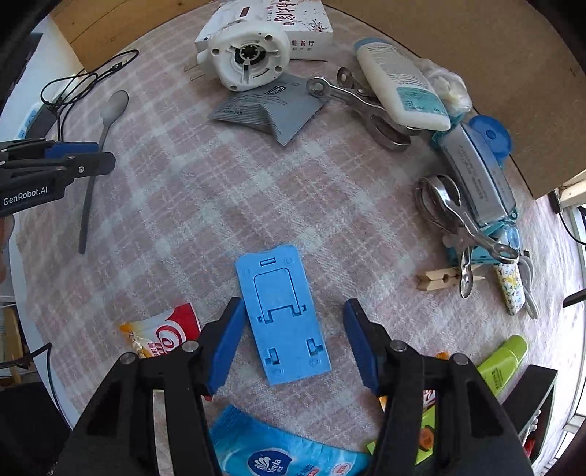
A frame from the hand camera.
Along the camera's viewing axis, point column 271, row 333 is 11.5 centimeters out.
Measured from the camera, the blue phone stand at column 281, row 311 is 11.8 centimeters away.
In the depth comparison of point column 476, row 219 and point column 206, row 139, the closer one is point column 476, row 219.
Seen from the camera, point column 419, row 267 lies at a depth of 12.9 centimeters.
